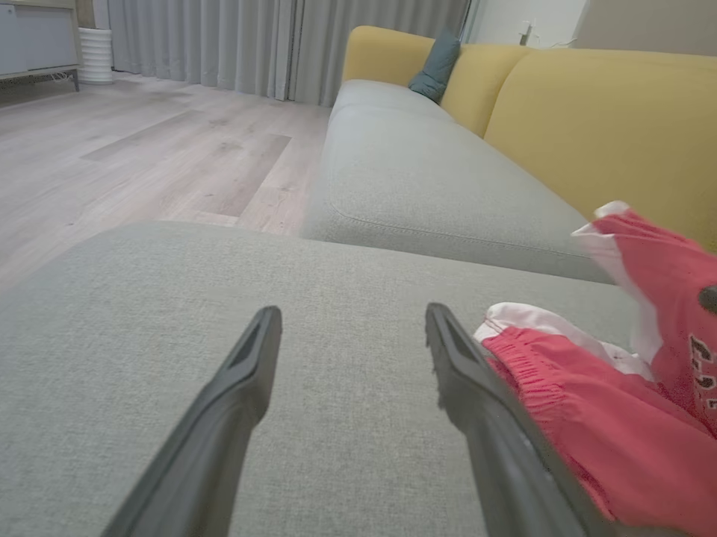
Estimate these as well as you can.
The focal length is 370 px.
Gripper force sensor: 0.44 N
### What distance is the yellow backrest seen at 658,127 from the camera at, in millimeters? Format: JSON
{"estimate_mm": 673}

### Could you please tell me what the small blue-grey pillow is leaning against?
The yellow sofa backrest

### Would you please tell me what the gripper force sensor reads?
The gripper force sensor reads 0.44 N.

### Roughly how far is the spot at pixel 3,391 from the yellow backrest seen at 658,127 in the actual scene, in millimeters? Format: JSON
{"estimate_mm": 954}

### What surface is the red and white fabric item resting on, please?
A grey upholstered seat

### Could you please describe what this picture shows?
A gripper's two dark fingers reach over a grey sofa seat with a red and white fabric item on the right, with yellow backrests, a pale wood-look floor and grey curtains beyond.

### is the spot at pixel 625,145 behind the spot at pixel 231,174 depth-wise
Format: JSON
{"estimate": false}

